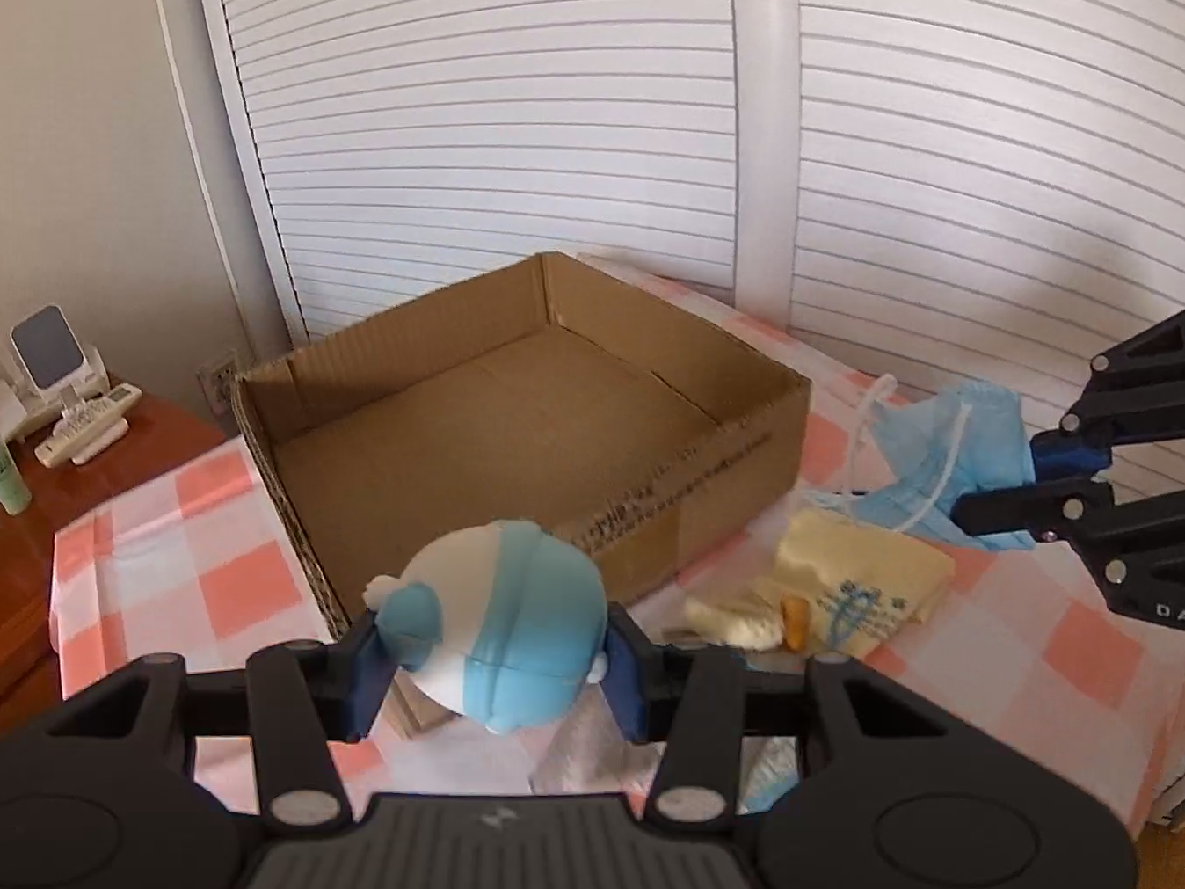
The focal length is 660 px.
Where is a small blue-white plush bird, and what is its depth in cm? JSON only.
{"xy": [497, 616], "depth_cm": 12.2}
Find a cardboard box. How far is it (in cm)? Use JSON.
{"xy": [541, 390], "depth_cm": 44.2}
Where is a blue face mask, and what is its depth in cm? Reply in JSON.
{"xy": [947, 446], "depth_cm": 16.5}
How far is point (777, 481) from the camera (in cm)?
33.1
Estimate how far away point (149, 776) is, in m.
0.060
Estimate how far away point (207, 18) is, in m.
0.723
